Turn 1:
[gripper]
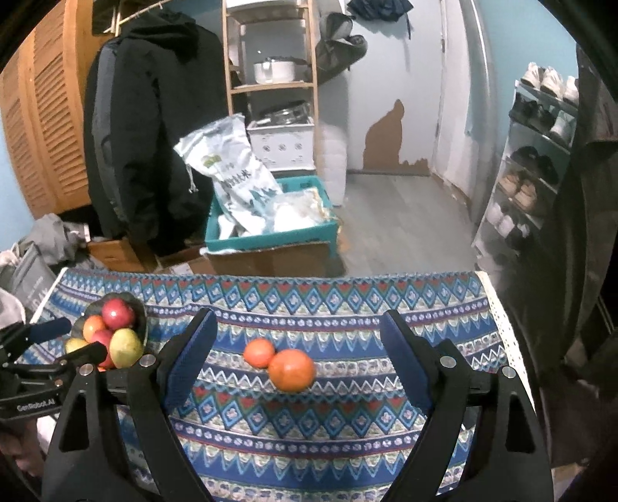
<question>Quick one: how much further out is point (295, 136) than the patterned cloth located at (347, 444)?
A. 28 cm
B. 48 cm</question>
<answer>B</answer>
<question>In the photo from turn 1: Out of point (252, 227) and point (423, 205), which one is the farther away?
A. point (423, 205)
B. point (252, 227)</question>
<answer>A</answer>
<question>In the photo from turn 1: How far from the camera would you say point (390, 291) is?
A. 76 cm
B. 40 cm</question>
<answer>B</answer>
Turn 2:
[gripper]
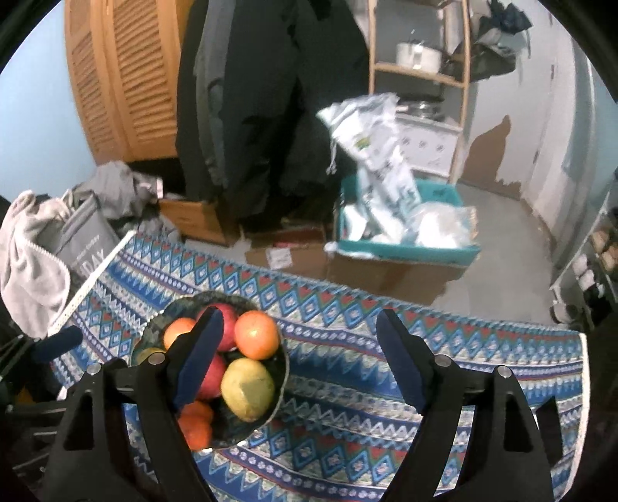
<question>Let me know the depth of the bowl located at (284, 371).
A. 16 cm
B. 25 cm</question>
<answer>B</answer>
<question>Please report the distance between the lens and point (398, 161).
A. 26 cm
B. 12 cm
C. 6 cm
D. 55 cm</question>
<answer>D</answer>
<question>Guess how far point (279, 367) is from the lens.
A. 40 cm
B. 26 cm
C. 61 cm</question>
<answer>B</answer>
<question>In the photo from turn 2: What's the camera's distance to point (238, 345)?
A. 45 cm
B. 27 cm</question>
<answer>B</answer>
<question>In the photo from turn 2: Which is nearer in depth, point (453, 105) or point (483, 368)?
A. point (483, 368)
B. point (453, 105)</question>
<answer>A</answer>
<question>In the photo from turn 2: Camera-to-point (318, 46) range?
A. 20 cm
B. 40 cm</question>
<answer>B</answer>
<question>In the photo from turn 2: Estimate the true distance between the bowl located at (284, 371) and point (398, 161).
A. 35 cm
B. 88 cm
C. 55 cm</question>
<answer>C</answer>
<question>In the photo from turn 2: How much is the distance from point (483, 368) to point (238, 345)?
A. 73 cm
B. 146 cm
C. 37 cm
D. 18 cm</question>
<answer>C</answer>
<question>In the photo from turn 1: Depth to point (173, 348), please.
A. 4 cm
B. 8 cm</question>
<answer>B</answer>
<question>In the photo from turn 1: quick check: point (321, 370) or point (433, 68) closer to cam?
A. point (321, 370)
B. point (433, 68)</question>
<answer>A</answer>
